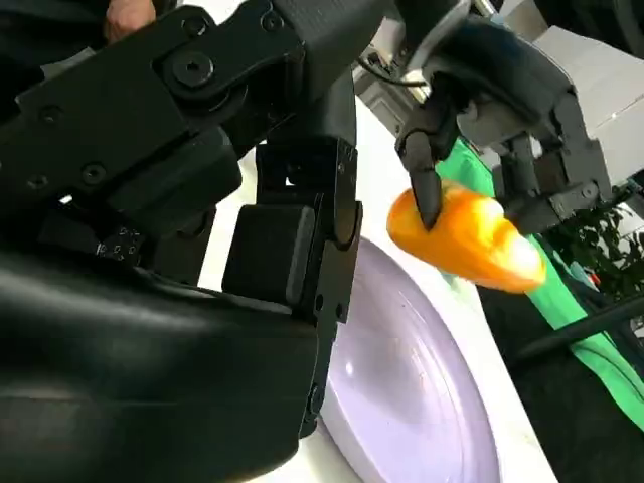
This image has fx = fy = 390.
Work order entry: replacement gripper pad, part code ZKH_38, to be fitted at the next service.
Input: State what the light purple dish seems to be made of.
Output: Smooth, glossy plastic or ceramic
Input: How far back from the lens is the point at [573, 150]? Answer in cm.
Output: 18.4 cm
Input: Distance of the point at [522, 88] from camera < 34 cm? Write 1 for yes and 0 for no.
Output: 1
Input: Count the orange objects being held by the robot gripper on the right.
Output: There is one orange object in the gripper.
Input: Is the spot at [468, 236] more distant from the camera than 10 cm? Write 1 for yes and 0 for no.
Output: 1
Input: From the camera, how far is the point at [465, 43]? Answer in cm.
Output: 17.8 cm
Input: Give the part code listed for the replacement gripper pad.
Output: ZKH_38
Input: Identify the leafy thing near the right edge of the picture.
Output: A green plant
